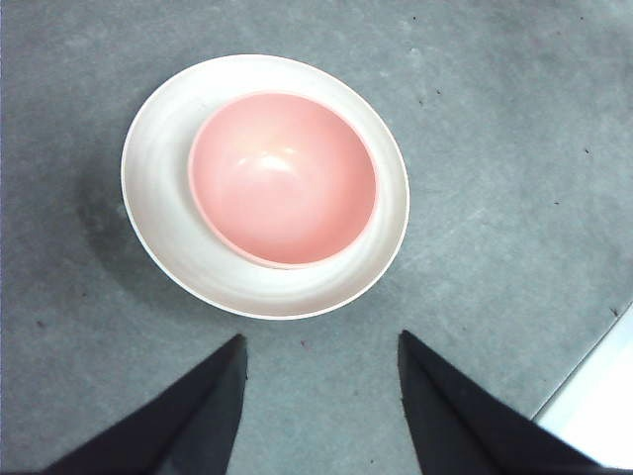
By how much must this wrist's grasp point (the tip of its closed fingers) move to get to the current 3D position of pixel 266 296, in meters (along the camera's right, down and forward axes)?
(-0.038, 0.008, 0.168)

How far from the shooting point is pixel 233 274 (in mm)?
298

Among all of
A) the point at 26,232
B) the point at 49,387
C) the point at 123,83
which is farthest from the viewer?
the point at 123,83

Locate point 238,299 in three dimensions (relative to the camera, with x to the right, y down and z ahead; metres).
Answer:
(-0.054, 0.039, 0.283)

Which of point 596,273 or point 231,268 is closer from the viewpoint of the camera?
point 231,268

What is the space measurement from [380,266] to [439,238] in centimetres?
8.6

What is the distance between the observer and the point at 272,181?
1.105 ft

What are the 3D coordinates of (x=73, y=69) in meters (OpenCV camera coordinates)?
(-0.180, -0.121, 0.324)

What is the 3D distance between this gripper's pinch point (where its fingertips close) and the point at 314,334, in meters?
0.19

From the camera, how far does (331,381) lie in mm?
305

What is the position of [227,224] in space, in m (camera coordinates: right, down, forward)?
(-0.066, -0.010, 0.308)

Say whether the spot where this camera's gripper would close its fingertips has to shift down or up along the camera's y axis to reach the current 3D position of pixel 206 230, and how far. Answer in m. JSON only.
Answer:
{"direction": "up", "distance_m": 0.035}

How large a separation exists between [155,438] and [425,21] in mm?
464

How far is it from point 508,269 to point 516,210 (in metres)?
0.06

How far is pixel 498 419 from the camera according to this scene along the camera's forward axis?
7.8 centimetres

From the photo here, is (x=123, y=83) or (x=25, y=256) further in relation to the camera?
(x=123, y=83)

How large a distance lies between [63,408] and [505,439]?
262mm

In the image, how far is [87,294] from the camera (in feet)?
0.91

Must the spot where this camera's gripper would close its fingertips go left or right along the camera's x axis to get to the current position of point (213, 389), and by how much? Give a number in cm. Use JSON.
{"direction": "left", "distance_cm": 2.4}

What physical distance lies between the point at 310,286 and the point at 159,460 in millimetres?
230

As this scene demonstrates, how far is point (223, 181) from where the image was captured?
12.49 inches

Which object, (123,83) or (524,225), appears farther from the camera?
(524,225)

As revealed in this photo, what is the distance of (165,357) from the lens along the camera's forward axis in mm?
280

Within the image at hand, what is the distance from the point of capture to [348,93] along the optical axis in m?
0.36

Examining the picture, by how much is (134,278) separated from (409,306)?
0.20 m

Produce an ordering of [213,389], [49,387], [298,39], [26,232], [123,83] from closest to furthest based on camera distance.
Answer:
[213,389], [49,387], [26,232], [123,83], [298,39]

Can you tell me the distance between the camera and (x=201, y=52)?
1.189 ft
